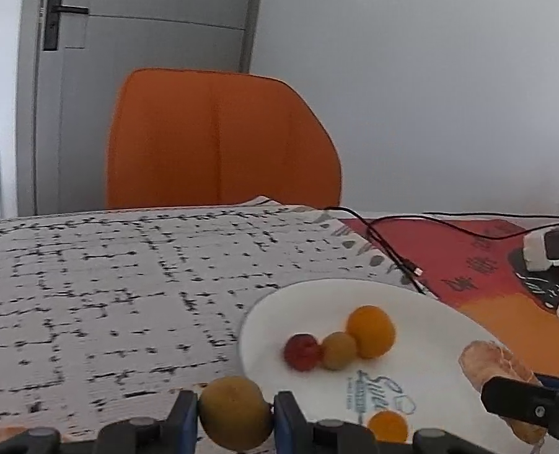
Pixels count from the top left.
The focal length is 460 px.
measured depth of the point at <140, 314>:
32.6cm
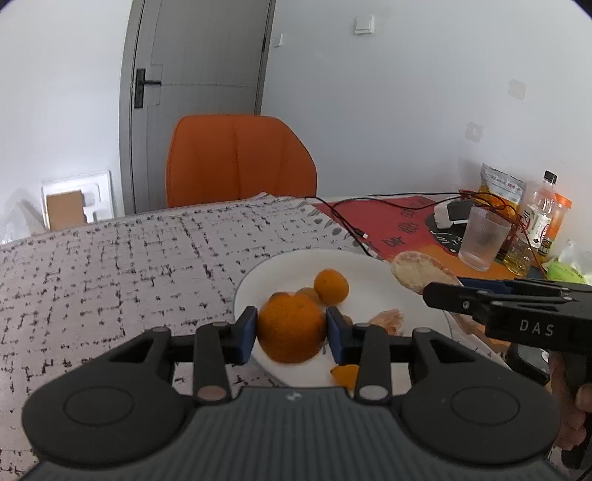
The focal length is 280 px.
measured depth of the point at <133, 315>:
23.5cm
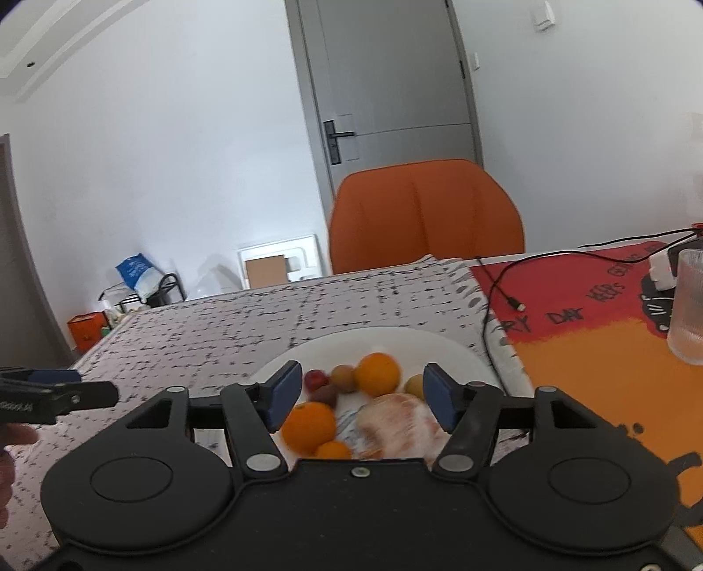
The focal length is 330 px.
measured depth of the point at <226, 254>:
180.6cm
